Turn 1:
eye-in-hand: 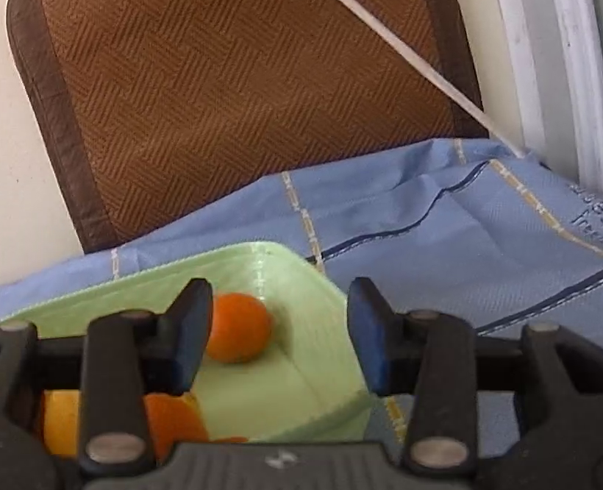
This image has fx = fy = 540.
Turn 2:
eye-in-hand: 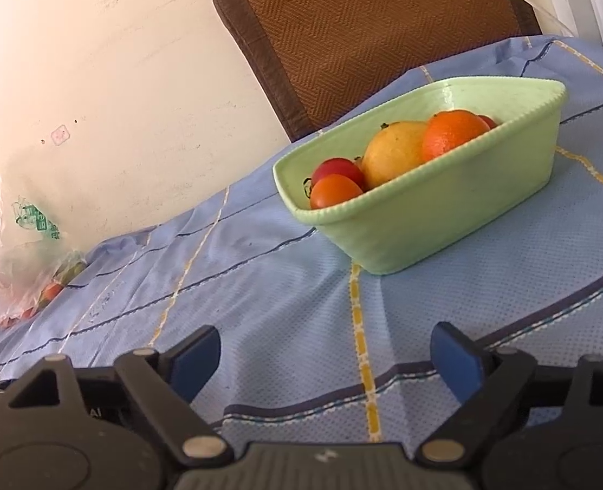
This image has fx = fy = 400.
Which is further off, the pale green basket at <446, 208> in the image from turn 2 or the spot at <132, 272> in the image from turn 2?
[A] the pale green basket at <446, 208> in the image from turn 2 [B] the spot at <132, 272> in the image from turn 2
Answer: B
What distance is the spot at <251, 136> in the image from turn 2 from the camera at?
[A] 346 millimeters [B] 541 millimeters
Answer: B
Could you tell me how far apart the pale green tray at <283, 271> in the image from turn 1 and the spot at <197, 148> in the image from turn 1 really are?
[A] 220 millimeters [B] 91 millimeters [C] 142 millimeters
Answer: A
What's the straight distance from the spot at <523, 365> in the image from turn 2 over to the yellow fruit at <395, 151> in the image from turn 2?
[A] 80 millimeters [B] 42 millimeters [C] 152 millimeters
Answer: C
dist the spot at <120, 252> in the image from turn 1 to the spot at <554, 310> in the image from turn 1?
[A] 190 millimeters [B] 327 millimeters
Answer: B
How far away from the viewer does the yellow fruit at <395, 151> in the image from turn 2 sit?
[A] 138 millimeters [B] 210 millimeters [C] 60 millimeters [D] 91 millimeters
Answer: B
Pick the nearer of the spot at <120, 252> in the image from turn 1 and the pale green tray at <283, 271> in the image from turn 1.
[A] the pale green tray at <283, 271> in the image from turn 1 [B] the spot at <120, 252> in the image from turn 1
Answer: A
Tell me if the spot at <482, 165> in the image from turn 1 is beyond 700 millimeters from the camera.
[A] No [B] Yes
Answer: A
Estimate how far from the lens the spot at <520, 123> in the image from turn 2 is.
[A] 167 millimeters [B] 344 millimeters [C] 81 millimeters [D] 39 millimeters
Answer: A
